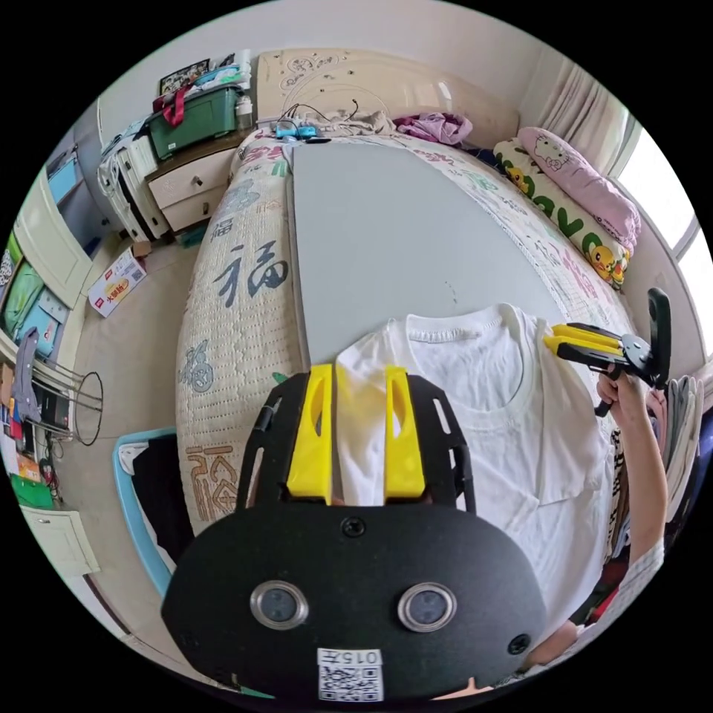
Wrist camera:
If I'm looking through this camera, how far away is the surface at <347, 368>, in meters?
About 0.209 meters.
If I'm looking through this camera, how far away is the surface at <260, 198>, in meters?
About 0.360 meters.
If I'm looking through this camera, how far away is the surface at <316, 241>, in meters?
About 0.283 meters.
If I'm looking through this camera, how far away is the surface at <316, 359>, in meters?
About 0.213 meters.
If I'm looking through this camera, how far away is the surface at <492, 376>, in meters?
About 0.227 meters.
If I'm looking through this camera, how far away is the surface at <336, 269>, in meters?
About 0.264 meters.
